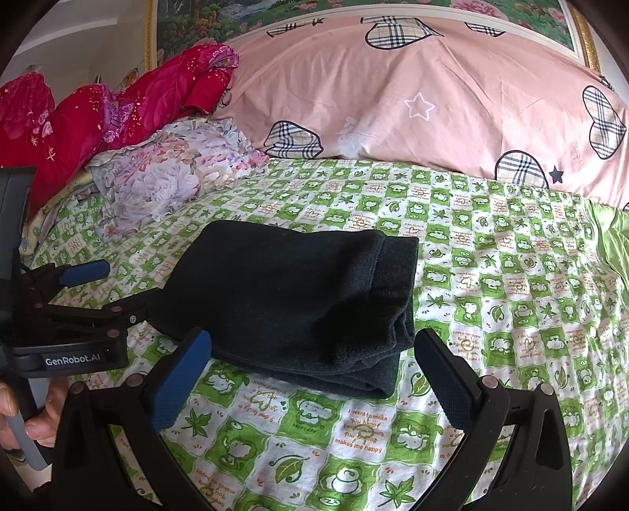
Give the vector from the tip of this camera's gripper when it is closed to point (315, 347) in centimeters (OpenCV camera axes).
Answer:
(0.1, 2.4, 2.9)

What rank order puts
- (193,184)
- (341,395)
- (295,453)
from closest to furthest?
(295,453) → (341,395) → (193,184)

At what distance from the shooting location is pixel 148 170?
43.5 cm

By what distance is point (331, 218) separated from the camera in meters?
0.375

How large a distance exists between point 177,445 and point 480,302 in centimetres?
33.0

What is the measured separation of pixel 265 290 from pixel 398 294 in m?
0.101

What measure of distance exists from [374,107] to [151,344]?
1.754ft

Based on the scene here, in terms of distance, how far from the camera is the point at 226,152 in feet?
1.803

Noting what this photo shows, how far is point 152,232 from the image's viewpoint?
401 mm

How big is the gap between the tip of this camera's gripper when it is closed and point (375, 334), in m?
0.039

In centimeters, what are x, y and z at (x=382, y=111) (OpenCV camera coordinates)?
(14.0, -29.6, 40.2)

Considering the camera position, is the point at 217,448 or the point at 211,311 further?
the point at 211,311

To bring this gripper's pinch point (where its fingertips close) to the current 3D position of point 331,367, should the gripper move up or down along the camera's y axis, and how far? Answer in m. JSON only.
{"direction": "down", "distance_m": 0.033}

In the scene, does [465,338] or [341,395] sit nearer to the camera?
[341,395]

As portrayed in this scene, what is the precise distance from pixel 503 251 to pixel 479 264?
0.063 metres

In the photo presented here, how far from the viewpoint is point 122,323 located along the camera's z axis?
0.101 metres

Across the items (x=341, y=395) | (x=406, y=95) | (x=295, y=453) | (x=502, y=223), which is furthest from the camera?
(x=406, y=95)

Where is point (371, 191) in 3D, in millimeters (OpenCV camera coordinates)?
(105, -120, 409)

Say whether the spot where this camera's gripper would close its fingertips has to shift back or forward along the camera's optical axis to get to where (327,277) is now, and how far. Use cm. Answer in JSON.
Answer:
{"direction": "forward", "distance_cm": 5.2}

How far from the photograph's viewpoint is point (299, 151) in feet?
1.787

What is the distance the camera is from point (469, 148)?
0.376 m

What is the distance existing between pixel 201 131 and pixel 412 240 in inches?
24.60

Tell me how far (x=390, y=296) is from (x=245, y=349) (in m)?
0.111

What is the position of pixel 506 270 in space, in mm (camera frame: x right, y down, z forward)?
(270, 16, 254)

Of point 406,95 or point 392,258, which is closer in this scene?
point 392,258

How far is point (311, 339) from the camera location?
16.3 centimetres

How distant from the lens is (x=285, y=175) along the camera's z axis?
20.34 inches
